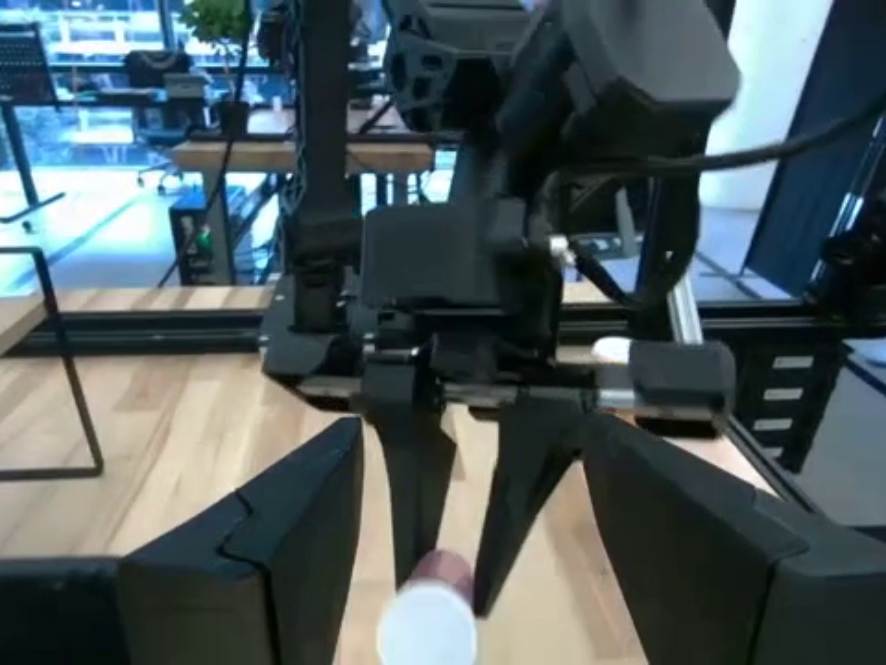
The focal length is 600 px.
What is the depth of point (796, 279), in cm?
301.4
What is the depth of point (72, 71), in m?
3.47
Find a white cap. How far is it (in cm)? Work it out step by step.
Pixel: (425, 625)
Edges: (381, 622), (475, 622)
Size in pixels = 475 − 381 = 94 px
Physical size ≈ 2.4 cm
Distance from the camera = focal length × physical size / size in pixels = 600 × 2.4 / 94 = 15.3 cm
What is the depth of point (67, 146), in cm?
368.3
